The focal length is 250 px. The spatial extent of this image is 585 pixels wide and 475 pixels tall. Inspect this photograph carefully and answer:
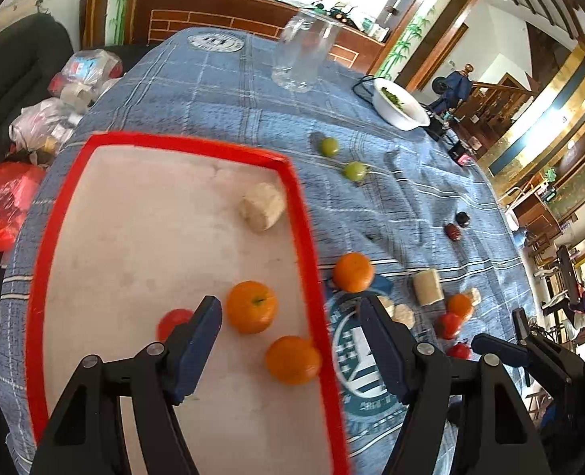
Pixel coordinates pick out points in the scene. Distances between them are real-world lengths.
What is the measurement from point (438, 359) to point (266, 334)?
130 millimetres

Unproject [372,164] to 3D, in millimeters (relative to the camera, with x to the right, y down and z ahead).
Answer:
(114, -104, 330)

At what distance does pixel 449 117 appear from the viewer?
8.717 ft

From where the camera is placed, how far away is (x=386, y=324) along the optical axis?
89 mm

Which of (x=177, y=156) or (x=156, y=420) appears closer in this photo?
(x=156, y=420)

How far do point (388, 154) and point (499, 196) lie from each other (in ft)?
7.297

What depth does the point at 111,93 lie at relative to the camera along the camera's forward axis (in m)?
0.228

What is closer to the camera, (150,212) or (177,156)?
(150,212)

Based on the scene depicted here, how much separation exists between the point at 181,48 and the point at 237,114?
0.274 meters

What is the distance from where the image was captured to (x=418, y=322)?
0.229 meters

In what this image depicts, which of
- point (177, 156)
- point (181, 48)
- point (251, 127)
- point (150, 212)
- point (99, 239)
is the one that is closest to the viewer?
point (99, 239)

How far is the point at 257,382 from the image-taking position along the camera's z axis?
150 millimetres

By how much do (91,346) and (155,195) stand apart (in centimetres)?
13.5

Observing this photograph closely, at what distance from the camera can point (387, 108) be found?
0.427 meters

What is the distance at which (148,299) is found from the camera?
0.149 m

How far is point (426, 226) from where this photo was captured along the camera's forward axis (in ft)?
0.970

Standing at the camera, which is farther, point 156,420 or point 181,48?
point 181,48

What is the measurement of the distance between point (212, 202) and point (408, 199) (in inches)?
10.14

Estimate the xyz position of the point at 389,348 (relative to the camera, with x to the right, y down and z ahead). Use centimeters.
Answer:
(3.5, 4.1, 7.8)

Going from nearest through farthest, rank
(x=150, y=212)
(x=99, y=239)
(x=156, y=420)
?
(x=156, y=420) → (x=99, y=239) → (x=150, y=212)

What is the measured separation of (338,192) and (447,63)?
18.381 feet

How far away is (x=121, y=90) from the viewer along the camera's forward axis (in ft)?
0.766

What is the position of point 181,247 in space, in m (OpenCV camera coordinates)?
(-0.086, 0.008, 0.177)
